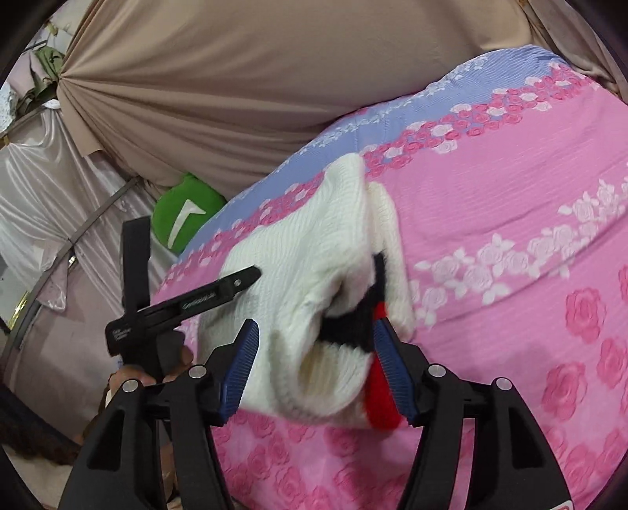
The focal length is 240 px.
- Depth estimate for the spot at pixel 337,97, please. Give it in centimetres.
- 53.5 cm
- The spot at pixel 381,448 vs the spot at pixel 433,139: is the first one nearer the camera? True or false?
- True
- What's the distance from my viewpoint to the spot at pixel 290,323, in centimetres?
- 13.1 cm
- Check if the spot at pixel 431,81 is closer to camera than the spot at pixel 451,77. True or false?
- False
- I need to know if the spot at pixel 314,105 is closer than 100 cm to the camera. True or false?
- True
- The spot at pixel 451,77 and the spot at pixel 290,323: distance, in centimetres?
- 58.3 cm
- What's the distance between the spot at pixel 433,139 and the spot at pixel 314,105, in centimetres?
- 40.8 cm
